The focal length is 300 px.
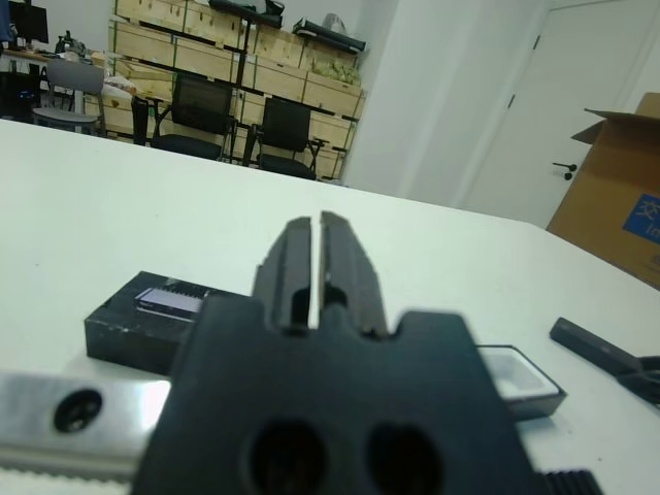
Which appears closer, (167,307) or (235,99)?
(167,307)

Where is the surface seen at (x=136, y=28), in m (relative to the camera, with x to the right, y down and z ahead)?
(-1.520, -1.890, 2.551)

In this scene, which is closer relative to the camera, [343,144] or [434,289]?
[434,289]

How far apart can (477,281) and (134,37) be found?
3.370 m

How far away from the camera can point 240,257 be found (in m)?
0.312

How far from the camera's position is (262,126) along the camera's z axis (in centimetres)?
259.7

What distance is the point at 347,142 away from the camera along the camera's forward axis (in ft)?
9.833

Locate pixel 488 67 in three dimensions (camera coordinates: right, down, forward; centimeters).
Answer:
(144.8, -152.1, 251.7)

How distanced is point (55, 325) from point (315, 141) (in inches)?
114.25

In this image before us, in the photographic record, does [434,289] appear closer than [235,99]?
Yes

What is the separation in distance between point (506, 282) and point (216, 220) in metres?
0.410

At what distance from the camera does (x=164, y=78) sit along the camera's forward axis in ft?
8.830

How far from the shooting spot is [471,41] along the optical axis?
2442 mm

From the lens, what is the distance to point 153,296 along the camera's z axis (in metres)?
0.182

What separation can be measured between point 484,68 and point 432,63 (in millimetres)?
435

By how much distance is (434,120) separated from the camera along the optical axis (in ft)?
8.933

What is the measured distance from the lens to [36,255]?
0.236 metres

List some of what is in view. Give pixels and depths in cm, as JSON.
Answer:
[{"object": "box", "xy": [521, 378], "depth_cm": 21.1}]
